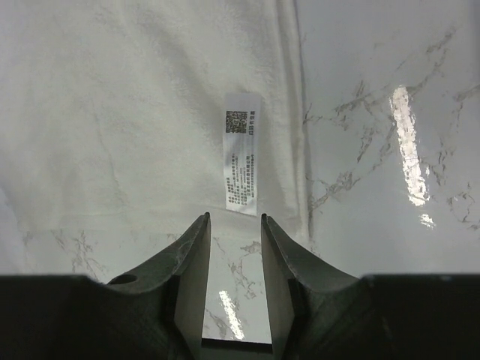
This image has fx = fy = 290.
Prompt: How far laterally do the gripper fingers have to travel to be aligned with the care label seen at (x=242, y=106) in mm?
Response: About 5 millimeters right, I think.

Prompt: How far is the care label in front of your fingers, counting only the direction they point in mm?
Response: Approx. 85 millimeters.

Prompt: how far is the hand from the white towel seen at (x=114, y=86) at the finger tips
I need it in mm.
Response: Distance is 191 millimeters.

